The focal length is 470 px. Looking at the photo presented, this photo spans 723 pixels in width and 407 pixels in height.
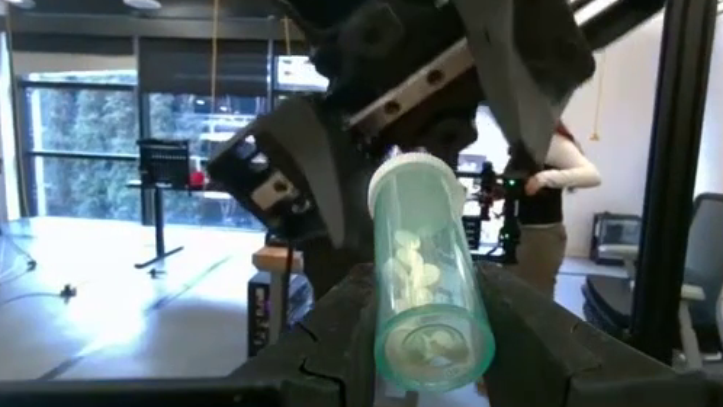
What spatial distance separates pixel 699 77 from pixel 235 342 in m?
2.83

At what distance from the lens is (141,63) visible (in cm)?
462.3

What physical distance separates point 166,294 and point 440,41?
12.466 ft

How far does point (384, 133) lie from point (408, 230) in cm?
9.8

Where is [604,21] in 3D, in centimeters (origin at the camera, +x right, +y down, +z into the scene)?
(9.4, -7.1, 17.8)

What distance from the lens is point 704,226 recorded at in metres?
2.06

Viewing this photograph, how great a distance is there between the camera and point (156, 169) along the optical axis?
4.35 m

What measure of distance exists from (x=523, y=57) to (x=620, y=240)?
468.6cm

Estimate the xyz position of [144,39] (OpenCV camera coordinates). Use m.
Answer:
(-2.097, -1.579, 4.595)

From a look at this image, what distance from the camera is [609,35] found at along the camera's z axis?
17.8 cm

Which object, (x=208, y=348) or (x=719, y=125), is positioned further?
(x=719, y=125)

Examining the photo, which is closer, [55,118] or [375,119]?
[375,119]

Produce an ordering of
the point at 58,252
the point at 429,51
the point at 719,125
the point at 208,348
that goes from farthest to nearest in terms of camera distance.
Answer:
the point at 58,252, the point at 719,125, the point at 208,348, the point at 429,51

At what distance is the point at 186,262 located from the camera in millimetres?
4301

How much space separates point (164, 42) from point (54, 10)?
110.8cm

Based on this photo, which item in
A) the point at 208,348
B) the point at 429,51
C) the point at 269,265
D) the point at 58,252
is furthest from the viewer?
the point at 58,252

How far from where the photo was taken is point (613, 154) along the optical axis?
411.7 centimetres

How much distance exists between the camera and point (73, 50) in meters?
4.65

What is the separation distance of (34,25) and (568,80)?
574.9 cm

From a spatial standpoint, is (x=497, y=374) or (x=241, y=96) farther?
(x=241, y=96)

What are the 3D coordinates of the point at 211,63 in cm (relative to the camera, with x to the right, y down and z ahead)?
(-145.7, -136.1, 461.0)

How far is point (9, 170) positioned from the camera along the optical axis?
4.69 m

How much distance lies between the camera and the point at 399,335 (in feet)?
0.27
